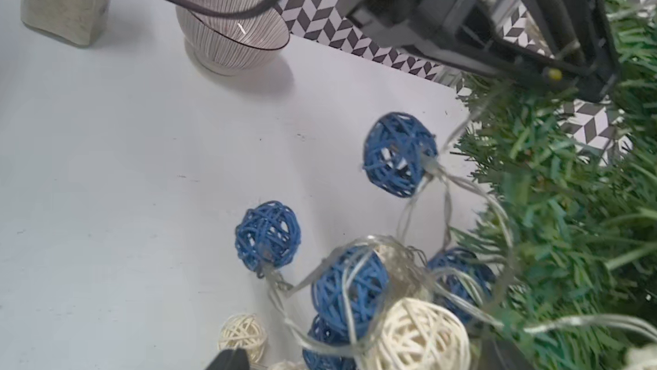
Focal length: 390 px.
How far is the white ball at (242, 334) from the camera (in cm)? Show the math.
Actual span ≈ 3.1 cm
Edge pixels: (222, 326), (265, 344)
Span in pixels = √((265 - 222)² + (344 - 326)²) = 47 px
Distance from the camera = focal length × actual span / span in pixels = 390 × 3.1 / 47 = 25.7 cm
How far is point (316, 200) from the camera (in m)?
0.39
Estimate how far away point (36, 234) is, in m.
0.23
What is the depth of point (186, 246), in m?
0.28
